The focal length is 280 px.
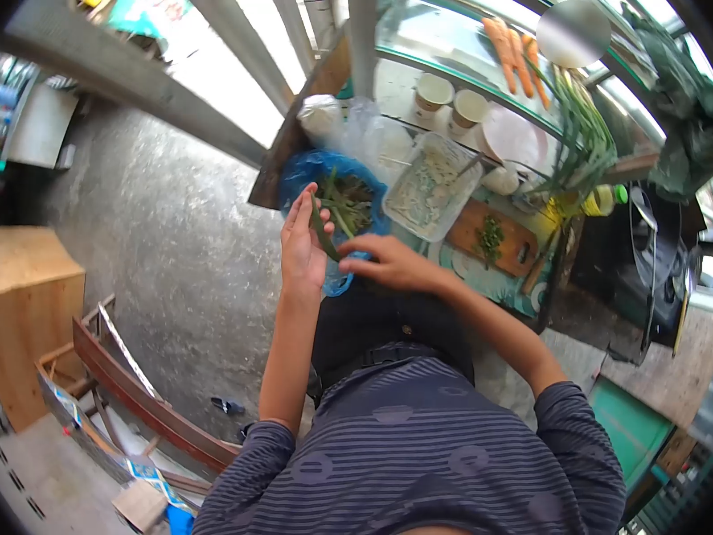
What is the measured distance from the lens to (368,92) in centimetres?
43.7

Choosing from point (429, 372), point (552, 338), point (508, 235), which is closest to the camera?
point (429, 372)

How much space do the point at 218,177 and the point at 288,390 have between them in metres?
1.46

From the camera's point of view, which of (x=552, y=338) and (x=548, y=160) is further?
(x=552, y=338)

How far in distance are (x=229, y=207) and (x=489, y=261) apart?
4.383ft

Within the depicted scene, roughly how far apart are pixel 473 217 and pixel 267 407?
0.54 m

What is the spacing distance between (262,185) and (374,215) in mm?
212

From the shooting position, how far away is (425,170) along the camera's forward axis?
0.57m

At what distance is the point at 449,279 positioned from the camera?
315 millimetres

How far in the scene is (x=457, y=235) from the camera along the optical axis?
1.869 feet

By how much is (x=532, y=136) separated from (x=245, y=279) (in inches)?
58.42

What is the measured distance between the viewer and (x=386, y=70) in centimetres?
51.4

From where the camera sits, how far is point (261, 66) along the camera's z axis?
0.31 meters

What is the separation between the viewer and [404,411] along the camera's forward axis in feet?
0.73

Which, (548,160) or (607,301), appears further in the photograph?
(607,301)

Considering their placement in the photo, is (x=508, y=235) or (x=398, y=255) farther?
(x=508, y=235)

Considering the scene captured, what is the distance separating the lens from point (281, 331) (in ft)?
1.05

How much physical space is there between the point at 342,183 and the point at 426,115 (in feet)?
0.79

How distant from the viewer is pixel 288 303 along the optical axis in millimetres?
316

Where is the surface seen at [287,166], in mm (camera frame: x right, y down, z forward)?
(-124, -182, 460)

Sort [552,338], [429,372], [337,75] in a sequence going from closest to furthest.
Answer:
[429,372], [337,75], [552,338]

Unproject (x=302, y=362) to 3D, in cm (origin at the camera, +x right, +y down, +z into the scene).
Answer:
(-6.9, 12.3, 33.5)

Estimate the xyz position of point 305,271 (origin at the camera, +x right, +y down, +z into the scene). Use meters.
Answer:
(-0.059, 0.004, 0.316)
